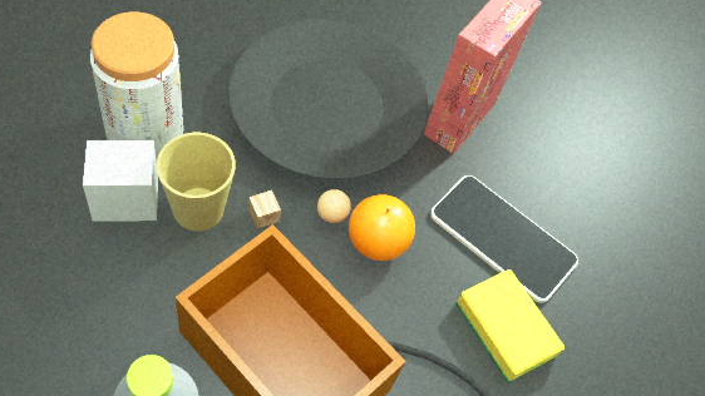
Find the difference in distance from the camera, the plate at (328, 98) versus the bin at (287, 345).
With the bin at (287, 345) set to zero depth, the plate at (328, 98) sits at 152 millimeters.
The ball at (334, 206): more than 2000 millimeters from the lens or not?
Nope
How far does the surface at (216, 285) lie from the point of view of this shot?
The surface at (216, 285) appears at a camera distance of 739 millimeters.
